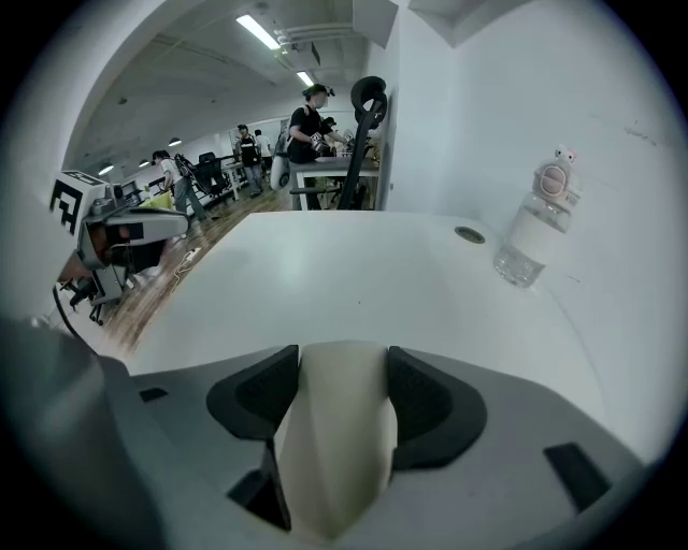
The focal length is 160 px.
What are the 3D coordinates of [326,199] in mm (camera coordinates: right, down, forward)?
(-299, -1218, 2517)

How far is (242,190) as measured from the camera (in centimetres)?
362.7

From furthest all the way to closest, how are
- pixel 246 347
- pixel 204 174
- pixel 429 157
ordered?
pixel 204 174 > pixel 429 157 > pixel 246 347

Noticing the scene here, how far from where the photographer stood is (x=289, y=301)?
0.562 feet

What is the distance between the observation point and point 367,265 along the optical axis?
0.214m

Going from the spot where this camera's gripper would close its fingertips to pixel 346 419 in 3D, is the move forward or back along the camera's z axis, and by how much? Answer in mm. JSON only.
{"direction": "back", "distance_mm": 30}

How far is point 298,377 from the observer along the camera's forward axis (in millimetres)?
89

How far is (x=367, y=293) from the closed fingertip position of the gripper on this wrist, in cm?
8.4

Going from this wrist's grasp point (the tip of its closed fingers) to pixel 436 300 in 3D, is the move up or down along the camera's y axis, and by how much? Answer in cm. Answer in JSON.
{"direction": "up", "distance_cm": 2.3}

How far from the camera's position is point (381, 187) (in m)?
0.728

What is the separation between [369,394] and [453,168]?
2.078ft

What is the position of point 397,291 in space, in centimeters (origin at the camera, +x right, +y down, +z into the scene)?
(6.0, 2.1, 17.9)

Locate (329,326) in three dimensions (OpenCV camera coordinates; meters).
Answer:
(-0.014, 0.050, 0.150)

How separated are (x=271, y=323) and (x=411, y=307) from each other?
0.144 meters

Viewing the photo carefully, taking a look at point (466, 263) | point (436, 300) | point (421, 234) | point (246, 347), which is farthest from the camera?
point (421, 234)

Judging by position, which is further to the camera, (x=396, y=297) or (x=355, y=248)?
(x=355, y=248)

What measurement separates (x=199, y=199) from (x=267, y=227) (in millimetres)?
3663

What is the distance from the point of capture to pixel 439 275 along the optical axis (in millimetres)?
197

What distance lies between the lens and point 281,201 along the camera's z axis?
8.990 feet

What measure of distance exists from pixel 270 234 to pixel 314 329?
0.703ft

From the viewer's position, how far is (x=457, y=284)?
0.185 metres

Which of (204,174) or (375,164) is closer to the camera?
(375,164)

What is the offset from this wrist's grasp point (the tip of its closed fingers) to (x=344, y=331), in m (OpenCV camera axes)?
(0.007, 0.001, 0.039)

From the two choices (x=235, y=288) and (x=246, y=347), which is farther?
(x=235, y=288)

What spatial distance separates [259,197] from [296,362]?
3840 millimetres

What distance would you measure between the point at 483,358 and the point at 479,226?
343 mm

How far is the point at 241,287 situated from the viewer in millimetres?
185
